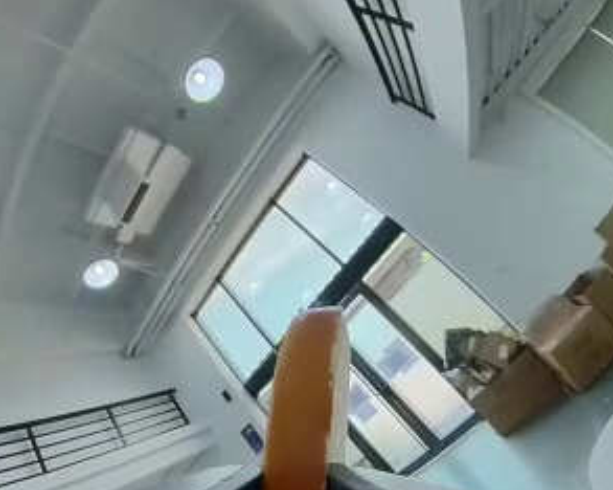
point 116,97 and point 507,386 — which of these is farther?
point 116,97

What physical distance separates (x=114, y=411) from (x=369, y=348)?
4.03m

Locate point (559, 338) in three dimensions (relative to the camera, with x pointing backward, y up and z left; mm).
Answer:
(-2148, -661, -2084)

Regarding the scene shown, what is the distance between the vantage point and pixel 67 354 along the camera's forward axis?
4.26 m

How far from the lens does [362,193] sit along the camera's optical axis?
169.72 inches

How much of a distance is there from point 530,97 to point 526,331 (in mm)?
2892

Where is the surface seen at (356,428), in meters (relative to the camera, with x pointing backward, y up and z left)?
(-3.894, -2.503, -0.729)

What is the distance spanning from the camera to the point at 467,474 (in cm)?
283.3

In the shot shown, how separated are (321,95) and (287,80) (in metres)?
0.58

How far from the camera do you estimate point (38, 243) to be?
410.6cm

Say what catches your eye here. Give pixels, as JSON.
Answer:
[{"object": "bread", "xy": [304, 426]}]

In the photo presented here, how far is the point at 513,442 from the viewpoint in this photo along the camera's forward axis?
2324 mm

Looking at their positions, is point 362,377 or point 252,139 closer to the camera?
point 362,377

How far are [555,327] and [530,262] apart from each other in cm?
105.7

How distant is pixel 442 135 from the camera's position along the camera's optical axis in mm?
3688

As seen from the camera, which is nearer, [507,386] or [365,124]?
[507,386]

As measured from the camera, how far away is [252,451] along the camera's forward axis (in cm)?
413.2

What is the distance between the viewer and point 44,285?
14.641ft
